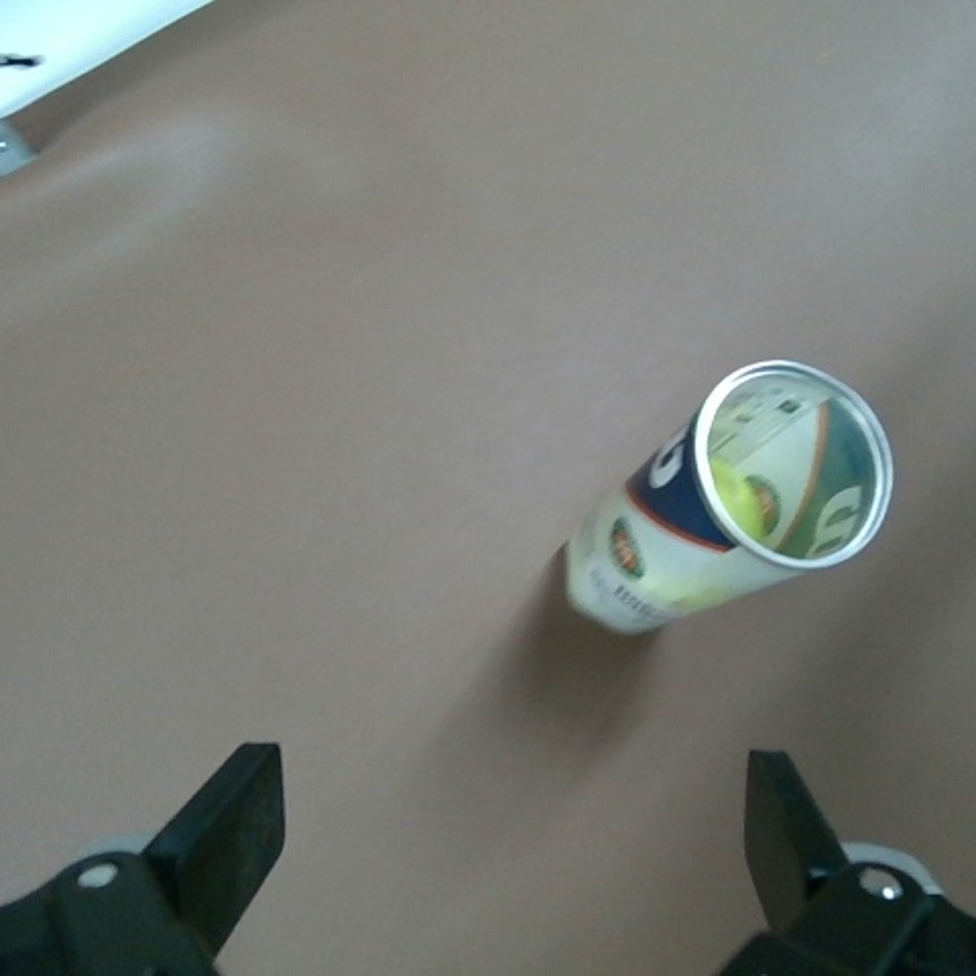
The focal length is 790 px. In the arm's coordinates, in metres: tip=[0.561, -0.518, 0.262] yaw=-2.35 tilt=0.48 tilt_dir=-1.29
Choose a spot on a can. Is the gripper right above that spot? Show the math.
Can: pixel (769, 489)
Where the gripper would land: (426, 776)
Offset right in the image ≈ 0.127 m
Offset up in the image ≈ 0.112 m
Image right, in the arm's axes = (cos(yaw), sin(yaw)) = (cos(-2.35), sin(-2.35)) = (-0.703, -0.711)
Image up, in the arm's axes = (-sin(yaw), cos(yaw)) = (0.711, -0.703)
Move = offset right × image right + offset up × image up = 0.127 × (-0.703, -0.711) + 0.112 × (0.711, -0.703) = (-0.010, -0.169) m
New position = tip + move = (0.561, -0.518) + (-0.010, -0.169) = (0.551, -0.687) m
Length of the move = √((-0.010)² + (-0.169)²) = 0.169 m
Lined up (within 0.02 m)? 0.169 ≥ 0.02, so no
